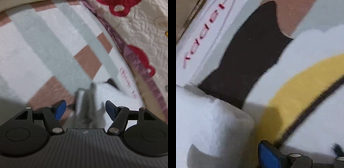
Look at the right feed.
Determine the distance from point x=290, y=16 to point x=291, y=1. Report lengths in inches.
approximately 0.8 inches

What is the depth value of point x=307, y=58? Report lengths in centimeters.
approximately 16.9 centimeters

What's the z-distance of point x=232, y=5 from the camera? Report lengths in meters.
approximately 0.290 meters

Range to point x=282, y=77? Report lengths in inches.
approximately 7.1 inches

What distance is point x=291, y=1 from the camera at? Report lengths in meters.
approximately 0.206 meters

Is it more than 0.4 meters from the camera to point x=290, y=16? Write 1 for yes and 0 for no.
0

